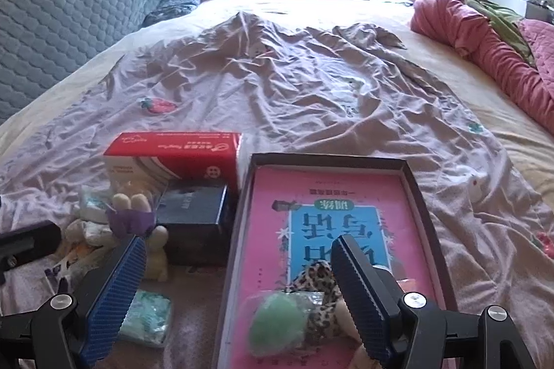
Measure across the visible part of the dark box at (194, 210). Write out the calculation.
True size ≈ 9.8 cm
Edge pixels: (194, 180), (194, 265)
Size in pixels = 265 − 180 = 85 px
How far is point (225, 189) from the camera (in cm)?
33.9
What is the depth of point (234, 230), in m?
0.32
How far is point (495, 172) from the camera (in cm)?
36.7
